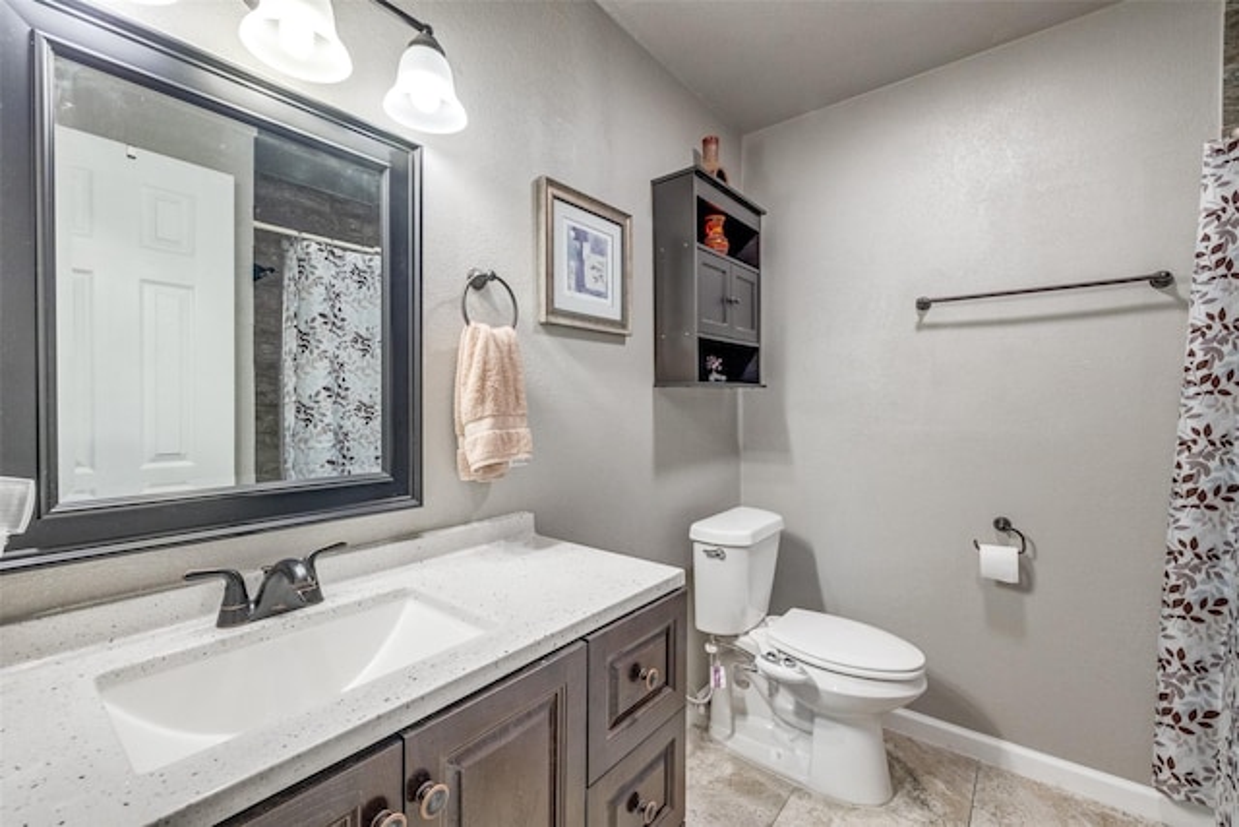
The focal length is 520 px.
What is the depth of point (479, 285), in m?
1.264
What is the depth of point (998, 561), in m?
1.701
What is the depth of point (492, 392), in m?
1.182
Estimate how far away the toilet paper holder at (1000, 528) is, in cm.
176.0
